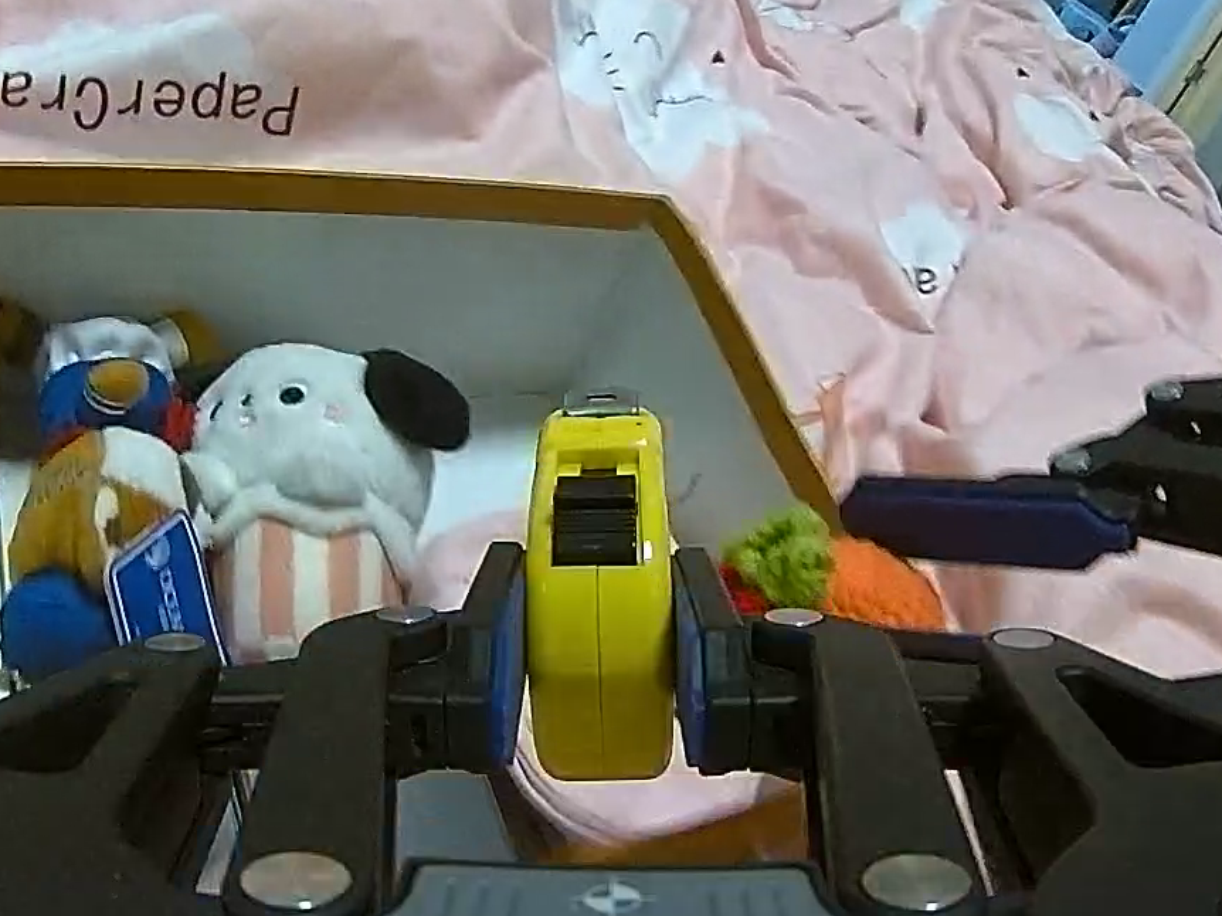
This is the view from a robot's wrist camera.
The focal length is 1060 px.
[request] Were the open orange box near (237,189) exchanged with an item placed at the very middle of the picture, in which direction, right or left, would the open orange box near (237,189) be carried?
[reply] Right.
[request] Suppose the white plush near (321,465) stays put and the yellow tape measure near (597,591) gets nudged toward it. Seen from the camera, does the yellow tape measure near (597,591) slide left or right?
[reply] Left.
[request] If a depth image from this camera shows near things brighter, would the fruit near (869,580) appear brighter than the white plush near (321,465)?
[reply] Yes.
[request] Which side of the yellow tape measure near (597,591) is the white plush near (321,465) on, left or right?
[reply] Left.
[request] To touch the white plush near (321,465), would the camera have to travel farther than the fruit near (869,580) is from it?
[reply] Yes.
